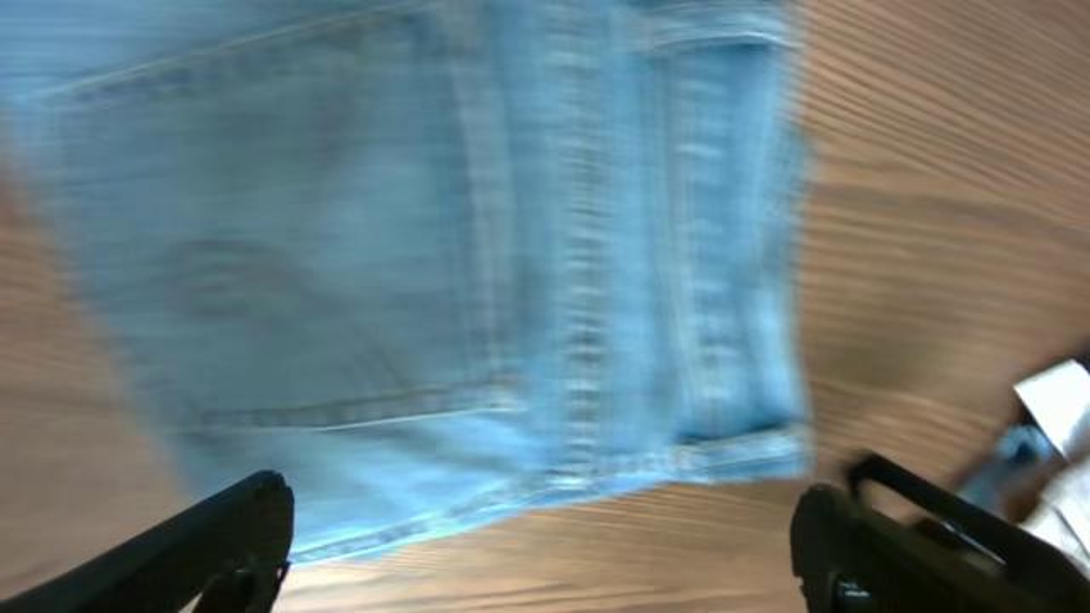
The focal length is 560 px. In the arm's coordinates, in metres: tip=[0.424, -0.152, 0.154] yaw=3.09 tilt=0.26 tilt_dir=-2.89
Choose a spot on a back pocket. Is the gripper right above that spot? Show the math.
Back pocket: pixel (281, 203)
Going straight down, the gripper lands at: (455, 253)
Gap right in the picture: about -0.066 m
Gap up in the picture: about 0.025 m
Picture right, in the arm's axes = (cos(yaw), sin(yaw)) = (cos(3.09), sin(3.09)) = (-0.999, 0.052)
Picture up, in the arm's axes = (-sin(yaw), cos(yaw)) = (-0.052, -0.999)
Move = gap right * picture right + gap up * picture up = -0.066 * (-0.999, 0.052) + 0.025 * (-0.052, -0.999) = (0.065, -0.028) m
Target = tip + move = (0.424, -0.152) + (0.065, -0.028) = (0.489, -0.180) m
Distance to move = sqrt(0.065^2 + (-0.028)^2) = 0.071 m
Lined up (within 0.02 m)? 0.071 >= 0.02, so no
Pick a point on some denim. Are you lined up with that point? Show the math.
Denim: pixel (418, 215)
Going straight down, the gripper lands at: (455, 253)
Gap right in the picture: about -0.014 m
Gap up in the picture: about 0.017 m
Picture right, in the arm's axes = (cos(yaw), sin(yaw)) = (cos(3.09), sin(3.09)) = (-0.999, 0.052)
Picture up, in the arm's axes = (-sin(yaw), cos(yaw)) = (-0.052, -0.999)
Move = gap right * picture right + gap up * picture up = -0.014 * (-0.999, 0.052) + 0.017 * (-0.052, -0.999) = (0.013, -0.018) m
Target = tip + move = (0.424, -0.152) + (0.013, -0.018) = (0.437, -0.170) m
Distance to move = sqrt(0.013^2 + (-0.018)^2) = 0.022 m
Lined up (within 0.02 m)? 0.022 >= 0.02, so no
